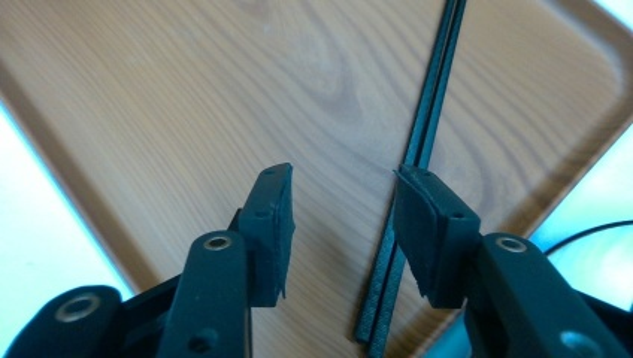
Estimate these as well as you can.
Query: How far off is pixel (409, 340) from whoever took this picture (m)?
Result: Pixel (409, 340) sits about 0.128 m away.
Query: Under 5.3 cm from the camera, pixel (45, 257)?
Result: Nope.
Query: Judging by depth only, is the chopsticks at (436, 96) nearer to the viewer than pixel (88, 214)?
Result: Nope.
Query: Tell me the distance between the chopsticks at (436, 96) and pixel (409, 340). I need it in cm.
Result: Straight line: 11.4 cm.
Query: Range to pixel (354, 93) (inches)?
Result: Depth: 6.3 in.
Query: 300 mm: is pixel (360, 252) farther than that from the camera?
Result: Nope.
